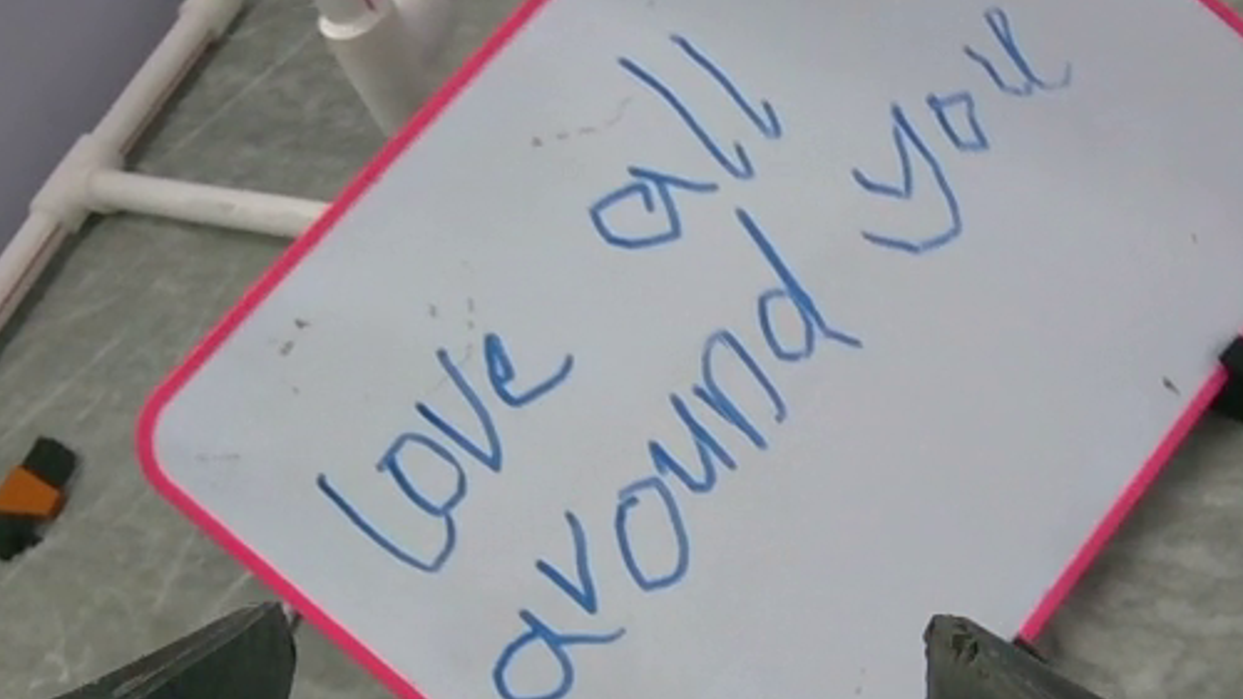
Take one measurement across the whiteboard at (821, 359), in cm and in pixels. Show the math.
Real span ≈ 29.7 cm
Edges: (472, 62), (1074, 575)
Span in pixels = sqrt((1074 - 472)^2 + (575 - 62)^2) = 791 px
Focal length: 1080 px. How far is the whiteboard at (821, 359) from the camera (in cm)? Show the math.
Distance from the camera = focal length * real span / span in pixels = 1080 * 29.7 / 791 = 40.6 cm
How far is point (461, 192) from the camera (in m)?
0.398
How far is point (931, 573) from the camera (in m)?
0.400
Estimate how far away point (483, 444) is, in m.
0.388
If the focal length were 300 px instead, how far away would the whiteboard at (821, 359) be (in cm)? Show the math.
Distance from the camera = focal length * real span / span in pixels = 300 * 29.7 / 791 = 11.3 cm
